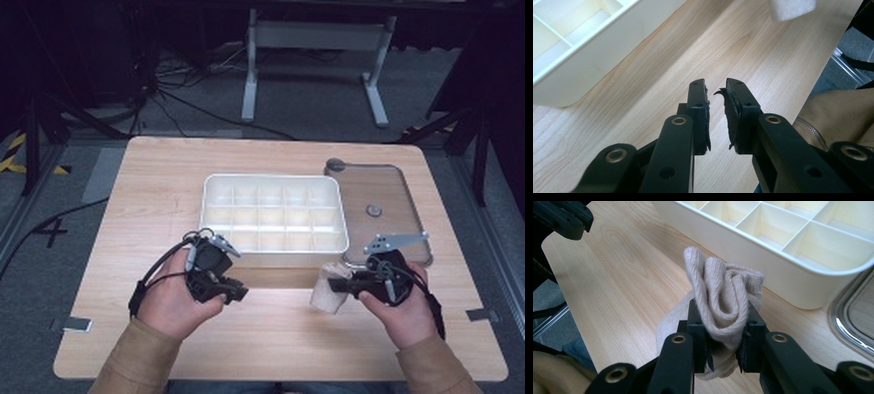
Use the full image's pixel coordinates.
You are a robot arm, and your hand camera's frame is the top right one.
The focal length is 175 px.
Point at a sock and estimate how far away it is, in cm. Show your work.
Location: (790, 8)
Opposite edges: (771, 11), (811, 11)
Apparent span = 811 - 771 = 40 px
Real span ≈ 4.1 cm
Depth = focal length · real span / apparent span = 175 · 4.1 / 40 = 17.9 cm
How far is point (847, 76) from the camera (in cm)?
108.6
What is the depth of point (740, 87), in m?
0.10
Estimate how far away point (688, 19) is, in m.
0.23
